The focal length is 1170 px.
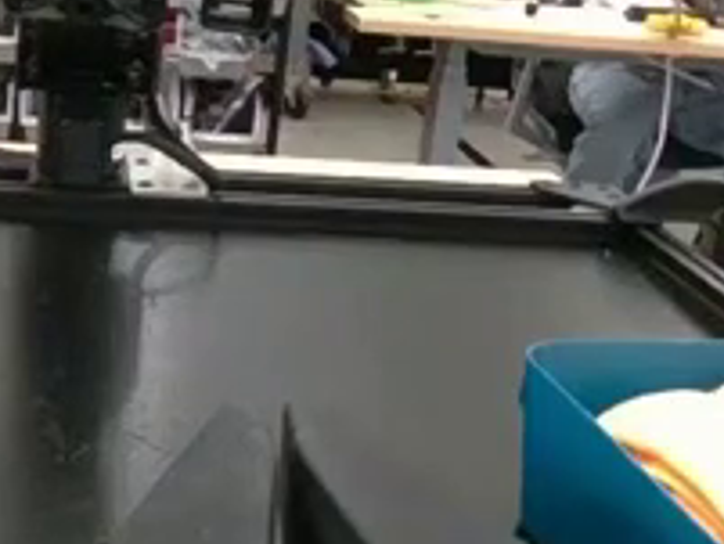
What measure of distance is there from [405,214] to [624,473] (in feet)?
1.357

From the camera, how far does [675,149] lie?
2.801m

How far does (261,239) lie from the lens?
28.69 inches

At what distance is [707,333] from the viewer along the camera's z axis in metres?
0.673

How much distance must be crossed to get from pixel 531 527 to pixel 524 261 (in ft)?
1.081

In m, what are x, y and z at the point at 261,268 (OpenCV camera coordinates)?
(-0.061, -0.002, 0.681)

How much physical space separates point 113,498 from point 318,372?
0.494 feet

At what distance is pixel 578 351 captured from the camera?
0.460m

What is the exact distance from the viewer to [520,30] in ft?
7.152

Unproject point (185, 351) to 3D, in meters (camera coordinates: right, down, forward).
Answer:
(-0.087, 0.038, 0.561)

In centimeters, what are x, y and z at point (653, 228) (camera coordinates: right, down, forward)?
(17.9, -2.8, 77.9)

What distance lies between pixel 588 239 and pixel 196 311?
0.298 metres

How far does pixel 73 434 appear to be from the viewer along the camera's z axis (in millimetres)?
471

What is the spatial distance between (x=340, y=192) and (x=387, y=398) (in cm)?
28.2

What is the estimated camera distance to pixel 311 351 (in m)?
0.582

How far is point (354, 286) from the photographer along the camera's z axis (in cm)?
67.0

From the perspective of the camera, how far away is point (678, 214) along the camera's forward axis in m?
0.788

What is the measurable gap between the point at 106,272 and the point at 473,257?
0.762ft
